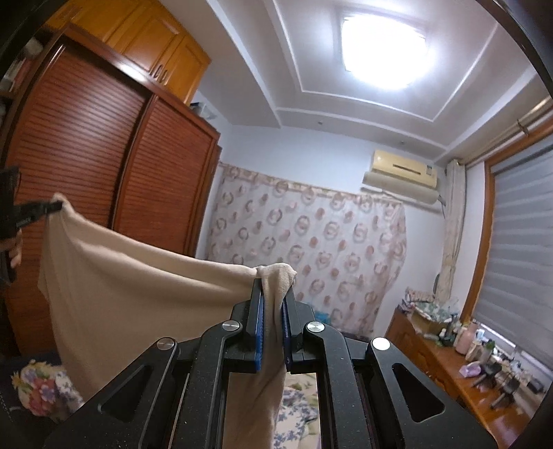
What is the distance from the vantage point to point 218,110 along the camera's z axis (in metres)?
2.241

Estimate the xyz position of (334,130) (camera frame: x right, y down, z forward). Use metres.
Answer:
(0.729, -1.123, 2.172)

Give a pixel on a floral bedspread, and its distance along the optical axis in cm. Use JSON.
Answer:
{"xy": [301, 408], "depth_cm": 71.4}

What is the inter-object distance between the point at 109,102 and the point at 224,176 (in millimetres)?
1897

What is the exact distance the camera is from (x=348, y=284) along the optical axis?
2.121 metres

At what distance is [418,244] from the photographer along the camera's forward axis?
1940 millimetres

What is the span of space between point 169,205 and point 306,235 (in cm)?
146.0

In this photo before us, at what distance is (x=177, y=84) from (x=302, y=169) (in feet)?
5.276

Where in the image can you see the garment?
(138, 294)

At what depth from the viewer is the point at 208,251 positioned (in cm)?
256.4

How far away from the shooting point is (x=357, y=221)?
213.0 centimetres

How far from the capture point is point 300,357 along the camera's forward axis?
0.066 m

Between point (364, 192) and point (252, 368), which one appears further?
point (364, 192)

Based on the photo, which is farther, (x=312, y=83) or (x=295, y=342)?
(x=312, y=83)

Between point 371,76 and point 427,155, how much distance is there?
1.341 meters

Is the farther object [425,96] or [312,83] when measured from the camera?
[312,83]

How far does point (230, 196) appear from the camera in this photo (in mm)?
2512

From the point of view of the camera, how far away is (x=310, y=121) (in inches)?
83.93

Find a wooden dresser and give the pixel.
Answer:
[449,363]

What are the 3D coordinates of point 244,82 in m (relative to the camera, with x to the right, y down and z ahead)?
(-0.235, -1.325, 1.583)
